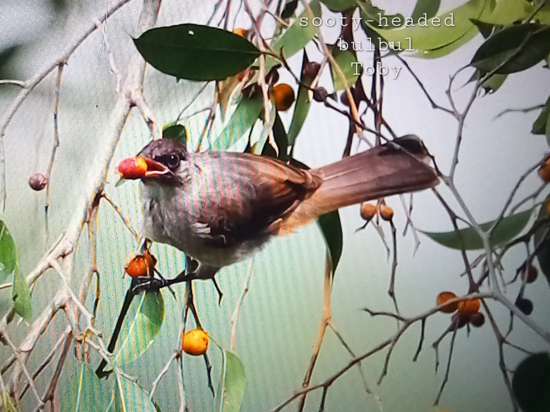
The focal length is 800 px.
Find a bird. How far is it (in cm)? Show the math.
Location: (257, 196)
Edge pixels: (143, 211), (433, 170)
Size in the image = sqrt((433 - 143)^2 + (211 - 170)^2) = 293 px
Real size: about 18.0 cm
Distance from the camera = focal length * real size / size in the image = 800 * 18.0 / 293 = 49.1 cm
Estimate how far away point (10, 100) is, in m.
0.566
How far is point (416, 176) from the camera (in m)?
0.465
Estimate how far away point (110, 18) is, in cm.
54.3
